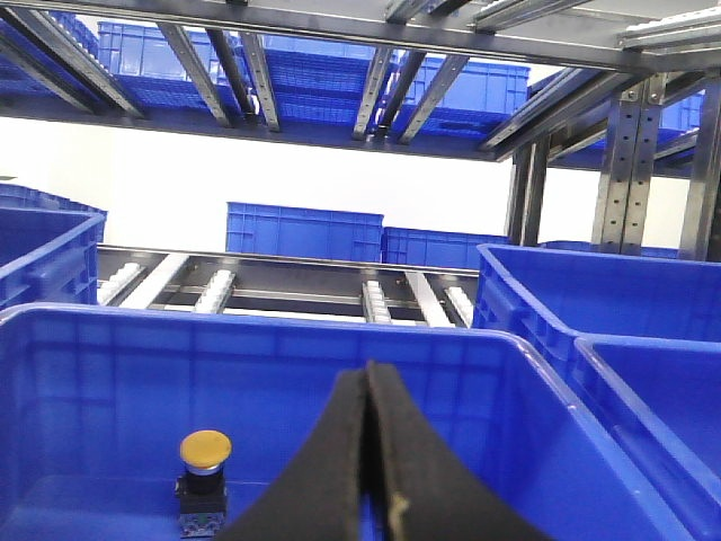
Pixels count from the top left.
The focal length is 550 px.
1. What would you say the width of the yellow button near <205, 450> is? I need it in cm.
Approximately 3.7 cm.
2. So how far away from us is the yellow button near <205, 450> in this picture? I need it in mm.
Roughly 411 mm.
